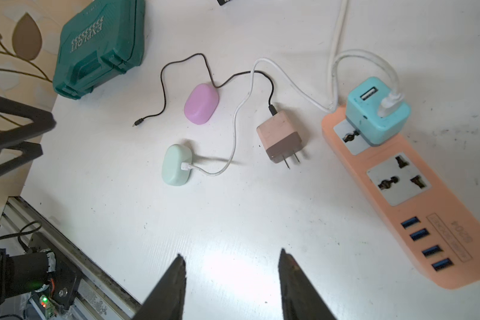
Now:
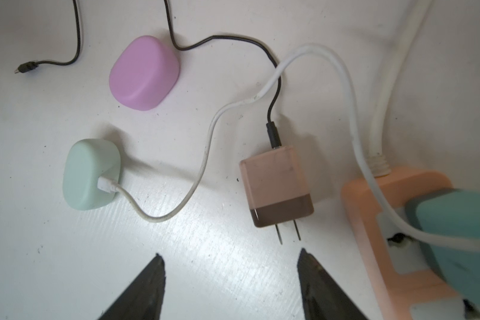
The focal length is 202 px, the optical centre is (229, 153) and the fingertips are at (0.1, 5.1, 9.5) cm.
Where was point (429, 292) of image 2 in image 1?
[374, 159]
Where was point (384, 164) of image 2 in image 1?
[336, 105]
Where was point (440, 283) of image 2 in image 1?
[379, 152]
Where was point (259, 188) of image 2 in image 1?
[268, 137]
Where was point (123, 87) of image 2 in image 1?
[191, 110]
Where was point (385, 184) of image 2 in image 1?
[336, 113]
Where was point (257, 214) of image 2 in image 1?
[270, 153]
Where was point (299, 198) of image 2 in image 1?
[291, 135]
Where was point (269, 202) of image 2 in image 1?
[275, 142]
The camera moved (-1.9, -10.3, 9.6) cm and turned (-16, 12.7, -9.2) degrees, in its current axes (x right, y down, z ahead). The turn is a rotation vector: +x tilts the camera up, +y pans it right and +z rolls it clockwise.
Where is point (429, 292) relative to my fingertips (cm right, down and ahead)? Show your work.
In image 1: (374, 159)
Lens distortion: small
Corrected for the turn = (374, 159) rotated by (16, -12.7, 9.2) degrees = (318, 122)
Disparity in y = 122 - 292 = -170 px
Pixels from centre = 122 - 153 = -31 px
Depth = (focal length * move down - pixels from centre * move ahead) / disparity = (202 * (-10.3) - (-31) * 9.6) / (-170) = (-2080.6 - (-297.6)) / (-170) = -1783 / (-170) = 10.5 cm
Right of the camera: about 10.4 cm
Down from the camera: about 6.8 cm
From the fingertips = (right, down, depth) - fingertips = (10.4, 6.8, 10.5) - (0.1, 5.1, 9.5) = (10.3, 1.7, 1.0) cm
Between the fingers? no
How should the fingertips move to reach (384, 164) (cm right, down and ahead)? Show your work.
In image 1: (336, 105)
Lens distortion: small
Corrected for the turn = (336, 105) rotated by (16, -12.7, 9.2) degrees = (302, 63)
Disparity in y = 63 - 164 = -101 px
Pixels from centre = 63 - 153 = -90 px
Depth = (focal length * move down - pixels from centre * move ahead) / disparity = (202 * (-10.3) - (-90) * 9.6) / (-101) = (-2080.6 - (-864)) / (-101) = -1216.6 / (-101) = 12.0 cm
Right of the camera = (x - centre x) * depth / focal length = (384 - 229) * 12.0 / 202 = 9.2 cm
Down from the camera = (y - centre y) * depth / focal length = (164 - 153) * 12.0 / 202 = 0.7 cm
From the fingertips = (right, down, depth) - fingertips = (9.2, 0.7, 12.0) - (0.1, 5.1, 9.5) = (9.1, -4.4, 2.5) cm
Between the fingers? no
